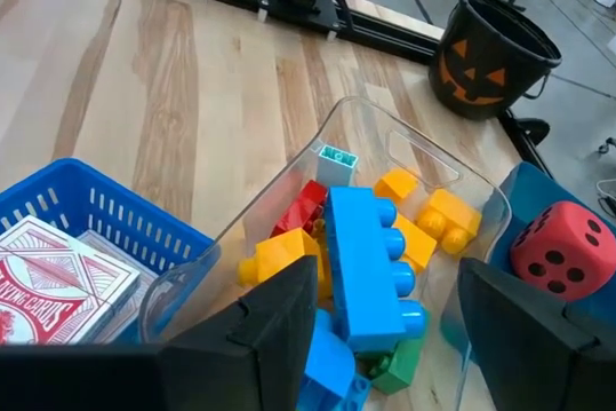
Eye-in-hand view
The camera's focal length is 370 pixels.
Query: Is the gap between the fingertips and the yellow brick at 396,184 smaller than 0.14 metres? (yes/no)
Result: No
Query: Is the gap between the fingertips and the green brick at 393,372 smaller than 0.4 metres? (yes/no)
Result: Yes
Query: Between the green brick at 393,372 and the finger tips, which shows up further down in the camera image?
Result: The green brick at 393,372
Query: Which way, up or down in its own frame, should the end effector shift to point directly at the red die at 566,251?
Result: Down
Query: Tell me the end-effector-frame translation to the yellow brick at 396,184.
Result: 0.032 metres right; 0.057 metres down; 0.277 metres forward
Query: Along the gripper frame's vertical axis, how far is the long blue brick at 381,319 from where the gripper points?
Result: 0.098 metres down
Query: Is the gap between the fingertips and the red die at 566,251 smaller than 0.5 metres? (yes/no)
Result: Yes
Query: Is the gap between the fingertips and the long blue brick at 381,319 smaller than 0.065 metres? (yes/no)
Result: No
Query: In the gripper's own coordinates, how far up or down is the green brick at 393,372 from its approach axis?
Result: 0.141 metres down
